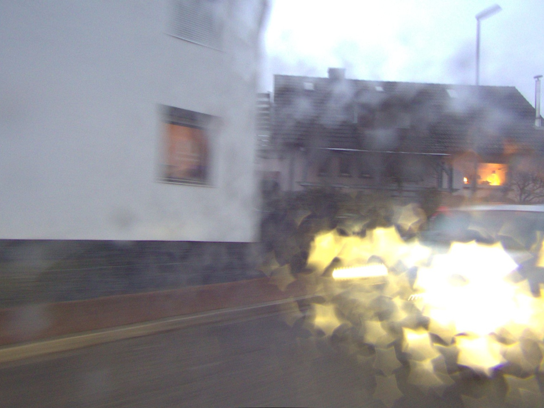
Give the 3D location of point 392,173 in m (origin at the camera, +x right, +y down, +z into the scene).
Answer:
(4.87, -1.19, 13.52)

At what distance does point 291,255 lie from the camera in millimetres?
7260

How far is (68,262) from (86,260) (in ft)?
0.78

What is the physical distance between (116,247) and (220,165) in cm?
226

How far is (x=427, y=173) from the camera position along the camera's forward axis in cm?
1664

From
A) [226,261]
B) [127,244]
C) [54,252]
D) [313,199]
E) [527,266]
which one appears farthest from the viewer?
[313,199]

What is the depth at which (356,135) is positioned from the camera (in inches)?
652

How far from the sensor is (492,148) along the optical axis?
16589 millimetres

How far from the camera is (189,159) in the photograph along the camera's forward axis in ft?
22.1

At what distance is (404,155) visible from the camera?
1442 cm

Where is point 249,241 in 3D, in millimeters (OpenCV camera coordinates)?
(-461, 723, 6666)

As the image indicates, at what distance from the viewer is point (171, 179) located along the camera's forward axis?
6.11 meters

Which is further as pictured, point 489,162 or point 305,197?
point 489,162

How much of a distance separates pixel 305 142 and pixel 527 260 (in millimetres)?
13178

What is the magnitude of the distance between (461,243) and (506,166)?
52.2ft

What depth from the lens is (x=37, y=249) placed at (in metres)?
4.83

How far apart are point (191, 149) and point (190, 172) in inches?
27.8

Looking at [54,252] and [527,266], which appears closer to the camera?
[527,266]

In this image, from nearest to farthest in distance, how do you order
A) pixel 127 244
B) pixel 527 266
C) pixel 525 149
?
pixel 527 266 < pixel 127 244 < pixel 525 149

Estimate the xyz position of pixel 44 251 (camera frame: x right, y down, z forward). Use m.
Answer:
(-3.28, 0.66, 4.87)

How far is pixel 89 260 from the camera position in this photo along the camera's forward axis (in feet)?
16.8

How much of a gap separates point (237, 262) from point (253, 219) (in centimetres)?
88

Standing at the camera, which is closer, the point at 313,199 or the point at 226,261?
the point at 226,261
